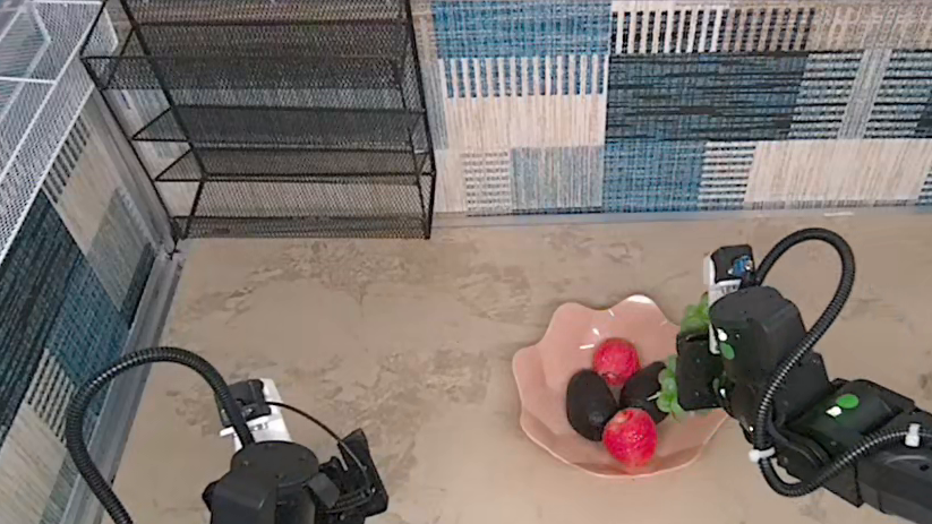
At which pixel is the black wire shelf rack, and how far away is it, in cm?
(249, 120), 114.1 cm
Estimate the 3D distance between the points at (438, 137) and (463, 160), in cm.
5.0
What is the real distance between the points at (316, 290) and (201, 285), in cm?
15.7
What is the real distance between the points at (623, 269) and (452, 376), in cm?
28.6
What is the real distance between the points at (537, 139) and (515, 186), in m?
0.085
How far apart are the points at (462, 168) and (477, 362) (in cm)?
29.3
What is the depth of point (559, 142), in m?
1.179
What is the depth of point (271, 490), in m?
0.544
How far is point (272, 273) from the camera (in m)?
1.185
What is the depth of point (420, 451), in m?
1.005
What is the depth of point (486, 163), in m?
1.205
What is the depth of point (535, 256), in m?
1.198
